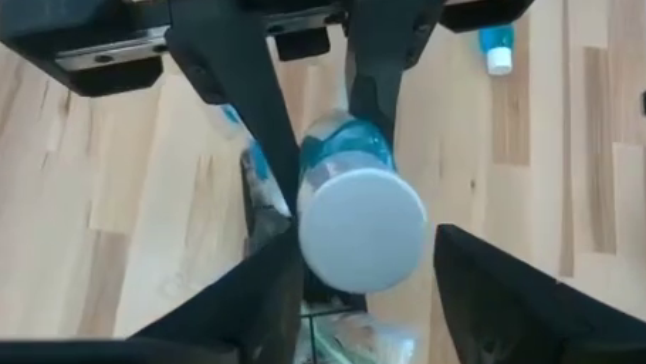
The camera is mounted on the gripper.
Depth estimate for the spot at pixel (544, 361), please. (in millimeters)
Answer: 63 mm or so.
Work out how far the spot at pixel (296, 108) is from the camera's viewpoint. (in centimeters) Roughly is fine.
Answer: Depth: 43 cm.
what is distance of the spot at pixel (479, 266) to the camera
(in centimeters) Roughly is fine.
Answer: Its depth is about 8 cm.
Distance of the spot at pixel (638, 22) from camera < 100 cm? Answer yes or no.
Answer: Yes
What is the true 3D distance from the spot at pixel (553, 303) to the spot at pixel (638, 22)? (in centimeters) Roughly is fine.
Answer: That's roughly 55 cm.
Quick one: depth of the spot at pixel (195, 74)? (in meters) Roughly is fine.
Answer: Approximately 0.15 m.
